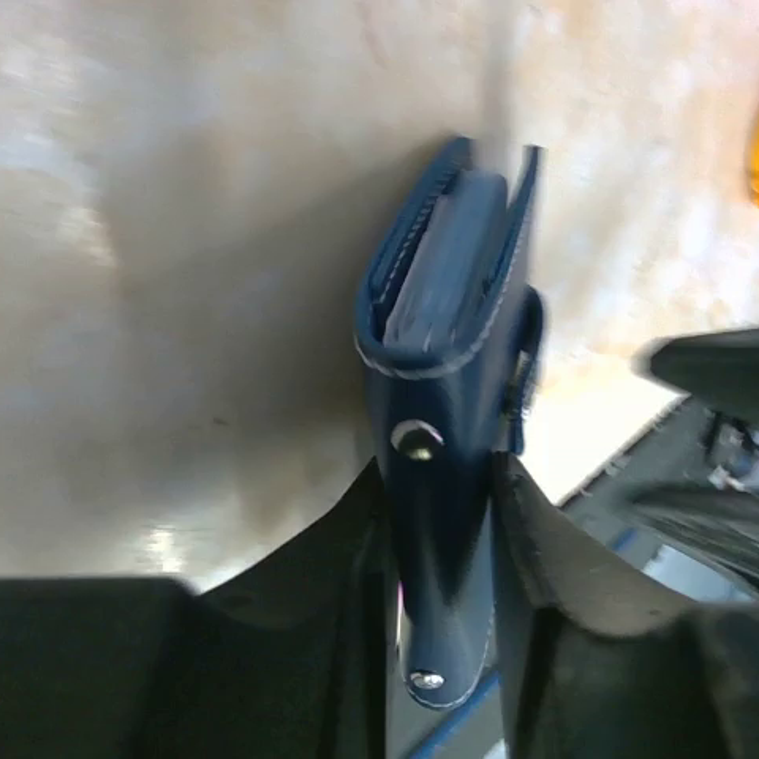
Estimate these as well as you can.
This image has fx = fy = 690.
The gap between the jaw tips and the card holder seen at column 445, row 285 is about 5.6 cm.
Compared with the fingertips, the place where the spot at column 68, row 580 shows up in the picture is lower.
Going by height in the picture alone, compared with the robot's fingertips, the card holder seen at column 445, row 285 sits higher.
